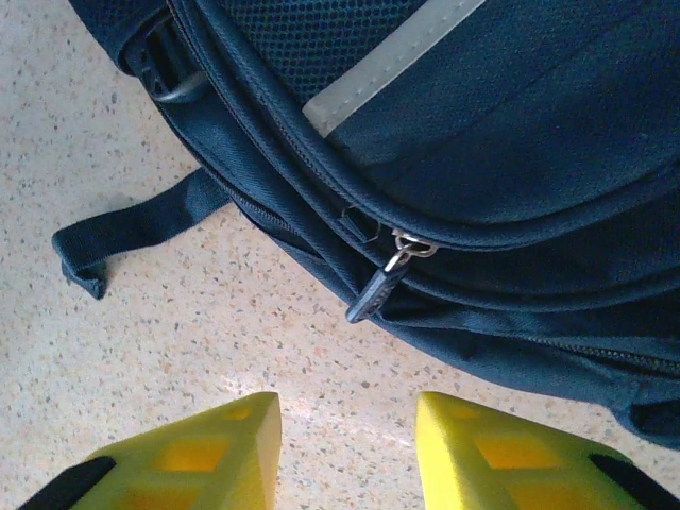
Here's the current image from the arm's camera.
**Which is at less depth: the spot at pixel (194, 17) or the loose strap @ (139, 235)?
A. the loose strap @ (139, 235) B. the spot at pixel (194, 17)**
B

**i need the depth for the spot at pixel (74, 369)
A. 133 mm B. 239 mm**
B

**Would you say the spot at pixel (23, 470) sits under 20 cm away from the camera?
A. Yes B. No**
B

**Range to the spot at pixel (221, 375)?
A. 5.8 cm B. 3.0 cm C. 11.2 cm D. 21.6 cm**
D

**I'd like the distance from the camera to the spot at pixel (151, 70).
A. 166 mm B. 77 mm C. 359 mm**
A

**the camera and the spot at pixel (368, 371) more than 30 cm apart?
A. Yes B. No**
B

